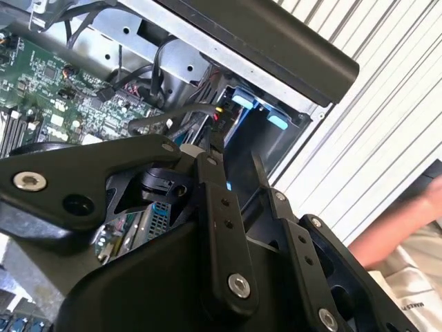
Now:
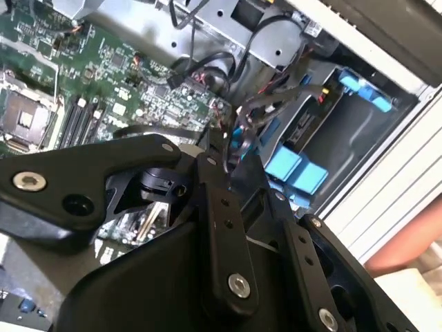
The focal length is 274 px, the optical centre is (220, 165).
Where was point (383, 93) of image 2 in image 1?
[282, 111]
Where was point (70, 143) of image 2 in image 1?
[10, 153]
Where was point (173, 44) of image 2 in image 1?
[107, 56]
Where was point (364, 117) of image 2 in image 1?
[278, 133]
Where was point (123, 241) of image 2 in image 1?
hidden
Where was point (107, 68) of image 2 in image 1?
[40, 80]
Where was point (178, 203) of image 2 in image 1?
on the gripper
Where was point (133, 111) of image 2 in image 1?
[71, 122]
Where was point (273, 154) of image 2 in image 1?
hidden
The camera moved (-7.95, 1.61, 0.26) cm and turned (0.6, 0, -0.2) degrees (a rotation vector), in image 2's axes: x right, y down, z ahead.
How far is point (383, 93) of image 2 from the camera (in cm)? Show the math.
In image 1: (282, 111)
Lens distortion: small
With the camera's turn undone = (282, 111) rotated by (-0.6, 0, 0.2) degrees = (282, 114)
Shift in x = 282 - 383 = -101 px
Pixels from centre = 282 - 220 = 62 px
Depth = (focal length * move right - pixels from centre * move ahead) / shift = (274 * (-7.95) - 62 * 0.26) / (-101) = (-2178.3 - 16.12) / (-101) = -2194.42 / (-101) = 21.7 cm
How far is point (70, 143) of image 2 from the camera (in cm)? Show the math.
In image 1: (10, 153)
Lens distortion: small
With the camera's turn undone = (10, 153) rotated by (-0.6, 0, 0.2) degrees = (10, 155)
Shift in x = 10 - 70 = -60 px
Pixels from centre = 10 - 220 = -210 px
Depth = (focal length * move right - pixels from centre * move ahead) / shift = (274 * (-7.95) - (-210) * 0.26) / (-60) = (-2178.3 - (-54.6)) / (-60) = -2123.7 / (-60) = 35.4 cm
